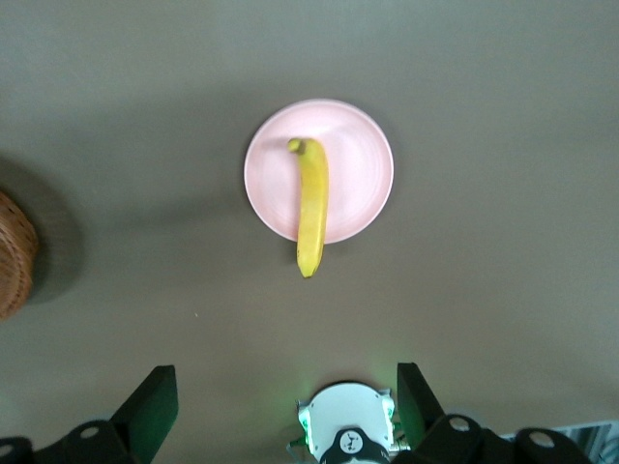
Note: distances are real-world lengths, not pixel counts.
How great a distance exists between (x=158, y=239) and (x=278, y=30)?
1.079 ft

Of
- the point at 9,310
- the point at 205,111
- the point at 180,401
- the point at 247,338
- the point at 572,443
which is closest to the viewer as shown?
the point at 572,443

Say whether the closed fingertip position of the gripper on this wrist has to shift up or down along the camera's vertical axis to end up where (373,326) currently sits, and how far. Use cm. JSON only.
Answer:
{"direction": "down", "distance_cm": 10.1}

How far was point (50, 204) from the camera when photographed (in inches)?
20.24

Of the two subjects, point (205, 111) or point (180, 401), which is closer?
point (205, 111)

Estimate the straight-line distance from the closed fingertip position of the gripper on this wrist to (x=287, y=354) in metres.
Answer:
0.526

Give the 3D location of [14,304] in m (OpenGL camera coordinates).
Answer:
(-0.406, -0.098, -0.507)

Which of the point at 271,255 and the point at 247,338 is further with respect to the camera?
the point at 247,338

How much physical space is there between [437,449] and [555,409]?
2.942ft

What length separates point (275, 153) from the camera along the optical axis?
49.1 centimetres

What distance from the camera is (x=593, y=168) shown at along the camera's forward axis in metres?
0.535

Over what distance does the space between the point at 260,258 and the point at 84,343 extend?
0.345m

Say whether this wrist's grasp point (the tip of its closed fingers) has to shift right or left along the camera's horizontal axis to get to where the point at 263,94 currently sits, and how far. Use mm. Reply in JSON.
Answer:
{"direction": "left", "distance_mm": 49}

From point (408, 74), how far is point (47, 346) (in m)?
0.706

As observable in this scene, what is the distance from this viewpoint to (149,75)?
448mm

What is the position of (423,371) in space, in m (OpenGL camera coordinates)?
(0.210, -0.261, -0.704)

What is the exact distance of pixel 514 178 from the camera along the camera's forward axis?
53.5 cm

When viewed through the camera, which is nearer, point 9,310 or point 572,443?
point 572,443

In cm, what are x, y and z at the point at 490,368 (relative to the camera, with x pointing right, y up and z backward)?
(34.3, -25.9, -71.2)

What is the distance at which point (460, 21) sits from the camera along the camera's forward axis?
44.1 cm

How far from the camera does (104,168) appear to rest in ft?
1.628

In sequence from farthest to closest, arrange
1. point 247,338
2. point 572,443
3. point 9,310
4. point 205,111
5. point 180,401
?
point 180,401
point 247,338
point 9,310
point 205,111
point 572,443

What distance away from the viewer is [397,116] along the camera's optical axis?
0.487m

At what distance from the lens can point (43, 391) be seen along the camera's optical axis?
67.0cm

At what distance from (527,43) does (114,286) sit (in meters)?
0.667

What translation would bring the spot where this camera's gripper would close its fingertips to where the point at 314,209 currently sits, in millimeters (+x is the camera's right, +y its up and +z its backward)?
(15, 92, -331)

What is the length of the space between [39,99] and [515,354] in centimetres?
85.1
